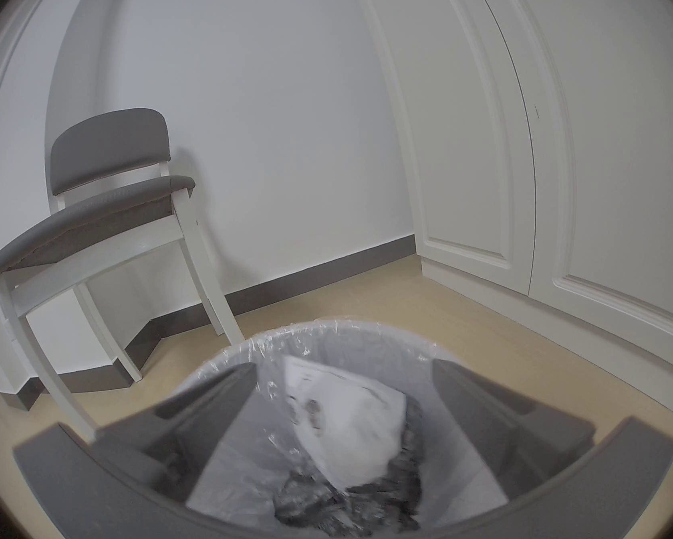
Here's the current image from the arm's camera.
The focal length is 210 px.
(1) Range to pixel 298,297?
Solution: The depth is 80.4cm.
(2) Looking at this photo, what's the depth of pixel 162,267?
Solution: The depth is 62.1cm.
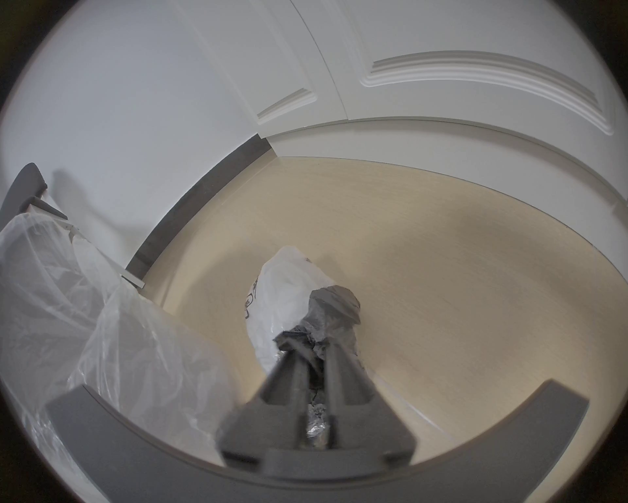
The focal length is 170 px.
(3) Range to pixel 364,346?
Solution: The depth is 13.2cm.
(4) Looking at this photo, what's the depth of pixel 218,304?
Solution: The depth is 23.9cm.
